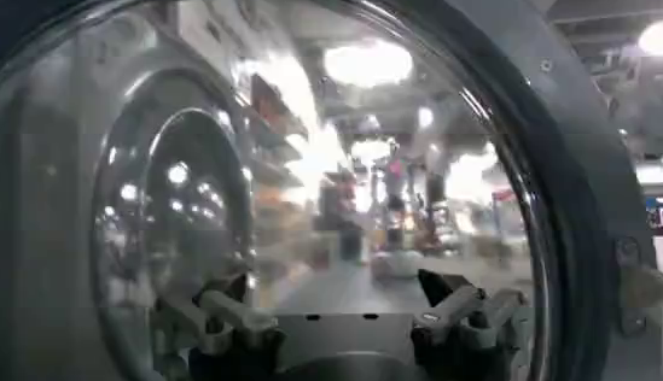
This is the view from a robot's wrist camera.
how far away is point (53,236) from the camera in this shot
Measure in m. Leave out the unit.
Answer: 0.41
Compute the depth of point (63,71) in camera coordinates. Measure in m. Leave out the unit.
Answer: 0.43
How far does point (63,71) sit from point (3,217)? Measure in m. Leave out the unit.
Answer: 0.17
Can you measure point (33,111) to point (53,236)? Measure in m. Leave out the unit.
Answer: 0.13
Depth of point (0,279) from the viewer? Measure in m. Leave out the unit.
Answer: 0.37
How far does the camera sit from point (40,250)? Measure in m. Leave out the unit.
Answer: 0.40
